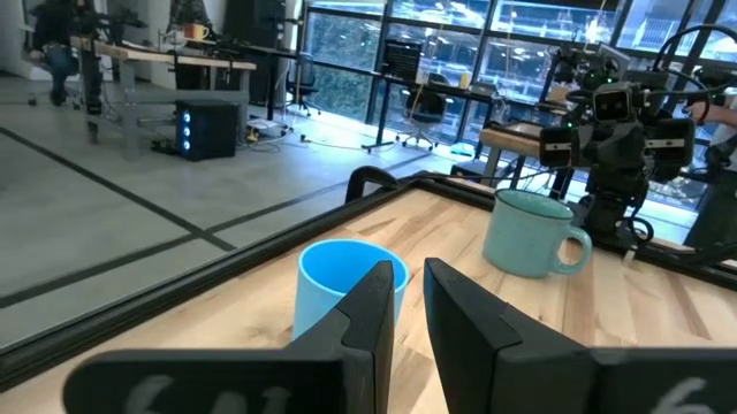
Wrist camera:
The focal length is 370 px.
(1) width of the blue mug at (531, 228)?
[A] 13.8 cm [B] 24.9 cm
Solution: [A] 13.8 cm
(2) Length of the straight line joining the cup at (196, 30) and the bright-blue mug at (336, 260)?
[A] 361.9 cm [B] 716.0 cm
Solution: [A] 361.9 cm
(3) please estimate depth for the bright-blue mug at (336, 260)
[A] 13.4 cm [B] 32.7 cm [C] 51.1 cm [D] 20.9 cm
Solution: [B] 32.7 cm
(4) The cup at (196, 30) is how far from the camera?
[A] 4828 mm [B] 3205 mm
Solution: [B] 3205 mm
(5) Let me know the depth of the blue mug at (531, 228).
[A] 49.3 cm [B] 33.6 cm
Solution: [A] 49.3 cm
